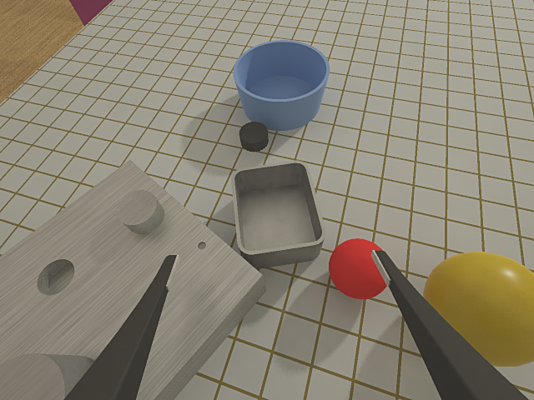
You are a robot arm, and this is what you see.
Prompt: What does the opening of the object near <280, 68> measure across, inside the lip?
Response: approximately 92 mm

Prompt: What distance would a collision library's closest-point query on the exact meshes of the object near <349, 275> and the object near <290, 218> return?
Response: approximately 9 mm

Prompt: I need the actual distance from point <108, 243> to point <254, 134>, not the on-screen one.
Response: approximately 163 mm

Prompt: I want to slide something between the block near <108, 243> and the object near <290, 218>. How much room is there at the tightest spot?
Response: approximately 4 mm

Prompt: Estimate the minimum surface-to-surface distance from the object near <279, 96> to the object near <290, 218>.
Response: approximately 64 mm

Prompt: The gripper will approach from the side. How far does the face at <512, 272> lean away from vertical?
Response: approximately 67 deg

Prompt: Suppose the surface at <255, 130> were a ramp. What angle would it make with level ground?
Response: approximately 0 deg

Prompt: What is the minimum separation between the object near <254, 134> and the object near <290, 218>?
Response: approximately 45 mm

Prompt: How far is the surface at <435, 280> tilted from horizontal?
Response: approximately 77 deg

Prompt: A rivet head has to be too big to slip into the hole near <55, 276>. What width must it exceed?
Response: approximately 24 mm

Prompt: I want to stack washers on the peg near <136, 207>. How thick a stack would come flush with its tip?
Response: approximately 15 mm

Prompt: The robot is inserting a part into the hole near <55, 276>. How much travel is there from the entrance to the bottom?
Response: approximately 12 mm

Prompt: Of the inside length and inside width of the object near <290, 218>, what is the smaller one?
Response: approximately 60 mm

